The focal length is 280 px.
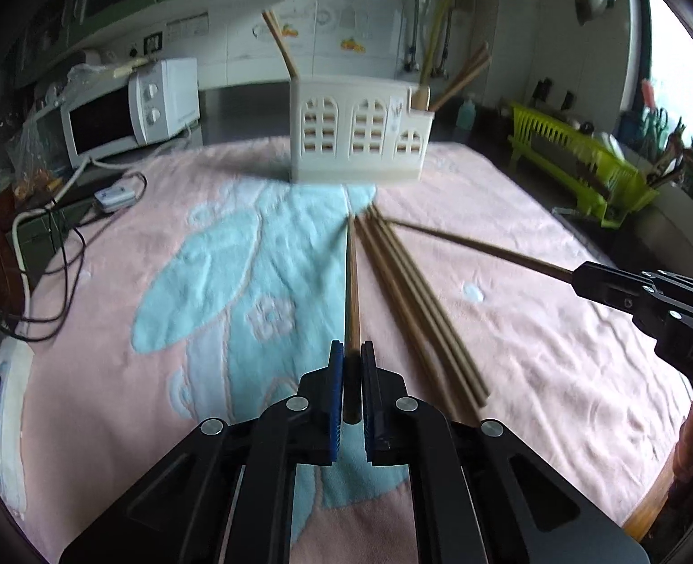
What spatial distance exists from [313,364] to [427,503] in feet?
0.442

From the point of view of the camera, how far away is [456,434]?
0.069 meters

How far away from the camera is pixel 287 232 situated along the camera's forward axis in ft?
0.889

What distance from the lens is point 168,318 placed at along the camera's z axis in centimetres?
18.5

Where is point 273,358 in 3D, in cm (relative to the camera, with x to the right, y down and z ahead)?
(-4.8, 5.0, 17.4)

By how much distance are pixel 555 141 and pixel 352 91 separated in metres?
0.611

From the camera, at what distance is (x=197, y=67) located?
27.35 inches

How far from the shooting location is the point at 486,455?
5.5cm

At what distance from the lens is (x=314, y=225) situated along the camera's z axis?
11.15 inches

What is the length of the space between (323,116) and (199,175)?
223 mm

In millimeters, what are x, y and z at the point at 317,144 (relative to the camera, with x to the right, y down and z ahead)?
(-37, -172, 319)

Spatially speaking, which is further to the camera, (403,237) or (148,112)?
(148,112)

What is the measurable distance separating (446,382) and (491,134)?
106.7 cm

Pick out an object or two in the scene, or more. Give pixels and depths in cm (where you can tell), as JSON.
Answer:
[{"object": "cream utensil holder", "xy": [360, 132], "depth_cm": 31.3}, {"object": "wooden chopstick", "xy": [352, 276]}, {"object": "white microwave", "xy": [130, 114]}, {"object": "green dish rack", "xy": [581, 163]}]

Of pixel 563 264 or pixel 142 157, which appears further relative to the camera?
pixel 142 157

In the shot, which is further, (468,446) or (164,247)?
(164,247)

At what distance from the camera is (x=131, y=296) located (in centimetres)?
19.4

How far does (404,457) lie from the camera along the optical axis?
66mm
